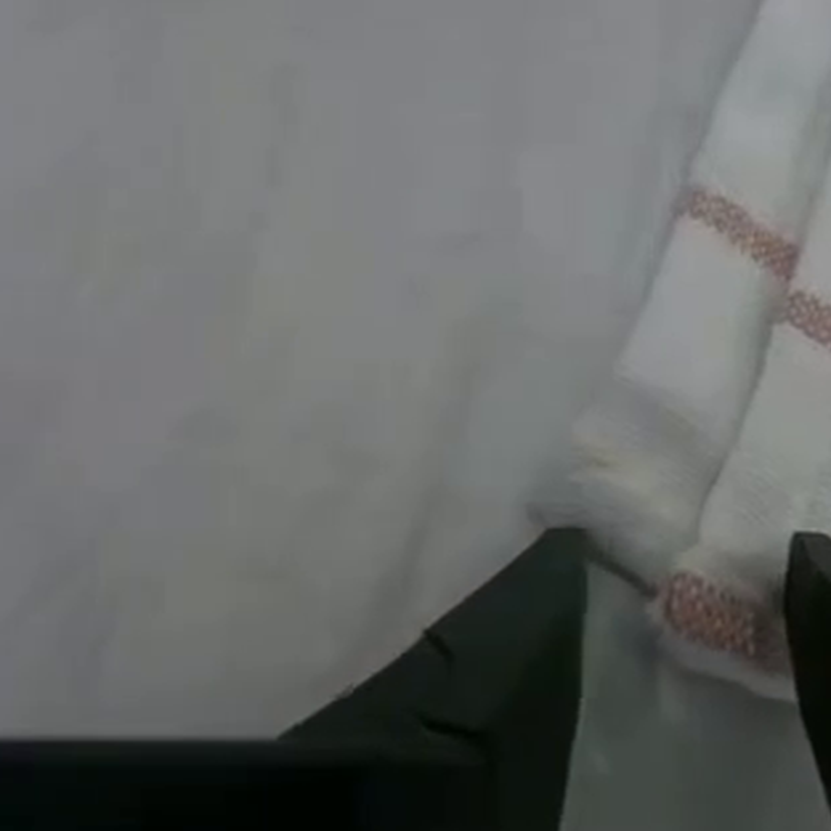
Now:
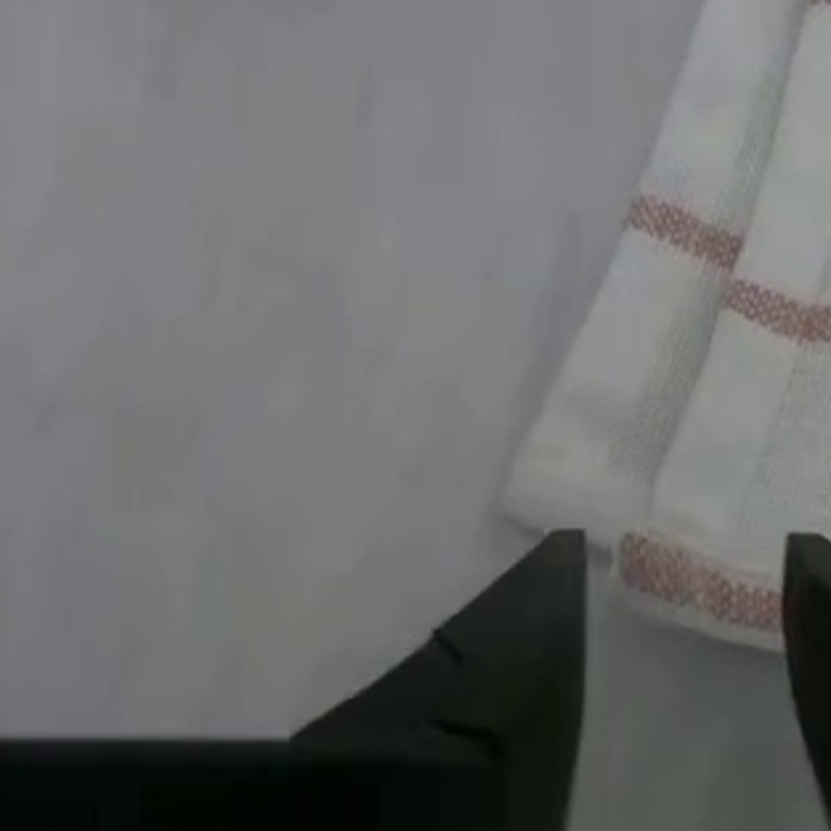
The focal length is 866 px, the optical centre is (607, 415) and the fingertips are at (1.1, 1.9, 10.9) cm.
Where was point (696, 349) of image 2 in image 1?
[749, 361]
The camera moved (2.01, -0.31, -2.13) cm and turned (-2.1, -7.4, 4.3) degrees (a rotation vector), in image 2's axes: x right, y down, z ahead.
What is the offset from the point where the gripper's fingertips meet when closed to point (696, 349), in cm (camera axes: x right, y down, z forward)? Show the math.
Match in image 1: (749, 361)
Lens distortion: small
Corrected for the turn = (749, 361) rotated by (2.1, 7.4, -4.3) degrees = (862, 312)
Disparity in x = 862 − 696 = 166 px
Pixels from centre = 862 − 607 = 255 px
Depth = (focal length × move right − pixels from centre × move ahead) ÷ disparity = (866 × 2.01 − 255 × (-2.13)) ÷ 166 = (1740.66 − (-543.15)) ÷ 166 = 2283.81 ÷ 166 = 13.8 cm
Right of the camera = (x − centre x) × depth ÷ focal length = (696 − 607) × 13.8 ÷ 866 = 1.4 cm
Down from the camera = (y − centre y) × depth ÷ focal length = (349 − 415) × 13.8 ÷ 866 = -1.1 cm
From the fingertips = (right, down, depth) − fingertips = (1.4, -1.1, 13.8) − (1.1, 1.9, 10.9) = (0.3, -3.0, 2.9) cm
Between the fingers? no
